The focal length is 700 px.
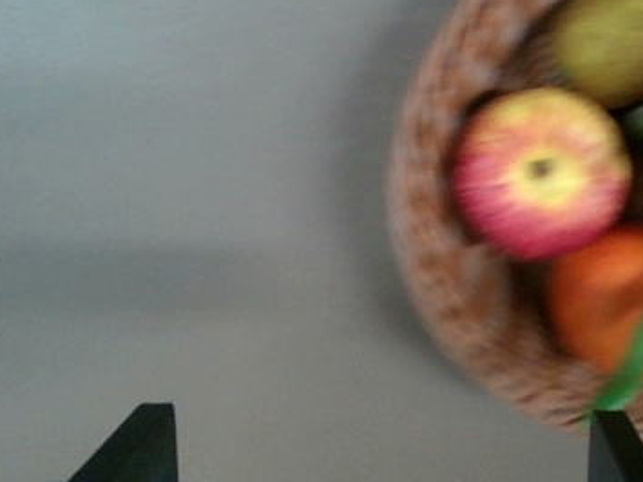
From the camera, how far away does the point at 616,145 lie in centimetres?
26.7

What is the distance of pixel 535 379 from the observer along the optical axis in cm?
31.0

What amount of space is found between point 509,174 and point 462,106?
36 millimetres

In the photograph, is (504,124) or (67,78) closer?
(504,124)

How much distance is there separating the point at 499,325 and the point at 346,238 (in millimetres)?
90

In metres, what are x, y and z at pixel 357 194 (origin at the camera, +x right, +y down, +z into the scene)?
(0.019, -0.023, 0.353)

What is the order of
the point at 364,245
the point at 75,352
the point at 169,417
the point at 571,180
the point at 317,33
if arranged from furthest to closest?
the point at 75,352 → the point at 364,245 → the point at 317,33 → the point at 571,180 → the point at 169,417

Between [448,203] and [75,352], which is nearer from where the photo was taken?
[448,203]

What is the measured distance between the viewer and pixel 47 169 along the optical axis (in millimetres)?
361

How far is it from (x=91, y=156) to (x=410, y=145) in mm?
166

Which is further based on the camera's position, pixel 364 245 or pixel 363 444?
pixel 363 444

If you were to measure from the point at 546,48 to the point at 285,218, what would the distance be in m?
0.151

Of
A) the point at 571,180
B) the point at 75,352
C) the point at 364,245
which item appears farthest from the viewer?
the point at 75,352

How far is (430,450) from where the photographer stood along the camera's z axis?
0.385 metres

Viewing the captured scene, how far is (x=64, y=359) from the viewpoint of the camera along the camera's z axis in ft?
1.265

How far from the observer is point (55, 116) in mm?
354

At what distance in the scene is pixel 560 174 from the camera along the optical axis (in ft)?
0.879

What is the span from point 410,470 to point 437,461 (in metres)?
0.016

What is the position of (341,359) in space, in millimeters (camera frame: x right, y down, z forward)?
(12, 61, 375)

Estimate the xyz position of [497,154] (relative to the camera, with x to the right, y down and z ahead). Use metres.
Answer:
(0.070, -0.034, 0.271)

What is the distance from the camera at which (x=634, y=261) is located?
0.900ft

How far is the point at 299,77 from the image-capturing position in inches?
13.39
